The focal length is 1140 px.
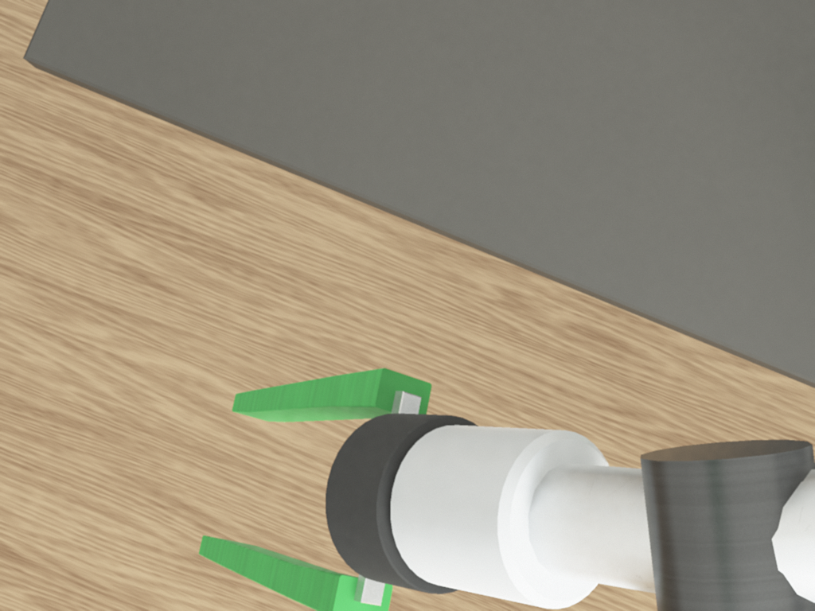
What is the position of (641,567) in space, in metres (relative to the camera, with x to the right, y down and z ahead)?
(0.074, 0.083, 0.359)

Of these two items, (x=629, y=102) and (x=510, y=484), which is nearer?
(x=510, y=484)

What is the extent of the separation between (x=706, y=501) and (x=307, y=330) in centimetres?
128.9

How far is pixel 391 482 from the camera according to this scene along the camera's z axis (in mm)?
440

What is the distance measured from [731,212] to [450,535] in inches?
16.31

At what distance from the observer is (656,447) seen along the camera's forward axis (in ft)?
5.229

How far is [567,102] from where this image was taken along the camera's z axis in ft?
2.453

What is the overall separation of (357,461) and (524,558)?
0.293 feet

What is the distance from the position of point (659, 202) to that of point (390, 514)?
38.0 cm

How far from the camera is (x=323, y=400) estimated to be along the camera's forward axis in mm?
523

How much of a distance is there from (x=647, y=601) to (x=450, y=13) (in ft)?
3.524

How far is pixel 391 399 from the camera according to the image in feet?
1.625

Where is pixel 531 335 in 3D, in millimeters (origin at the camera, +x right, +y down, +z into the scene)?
(174, 42, 1601)

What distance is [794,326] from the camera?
2.431ft

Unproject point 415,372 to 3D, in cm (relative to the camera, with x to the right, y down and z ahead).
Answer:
(1.1, 9.4, 159.8)

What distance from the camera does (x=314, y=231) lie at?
5.275 feet

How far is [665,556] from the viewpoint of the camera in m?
0.343

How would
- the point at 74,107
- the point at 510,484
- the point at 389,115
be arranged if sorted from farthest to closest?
the point at 74,107, the point at 389,115, the point at 510,484

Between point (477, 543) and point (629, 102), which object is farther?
point (629, 102)

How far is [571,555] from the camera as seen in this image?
38.2cm

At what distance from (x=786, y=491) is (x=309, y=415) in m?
0.273

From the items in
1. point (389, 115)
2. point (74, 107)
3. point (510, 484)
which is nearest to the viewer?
point (510, 484)

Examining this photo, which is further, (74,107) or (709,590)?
(74,107)
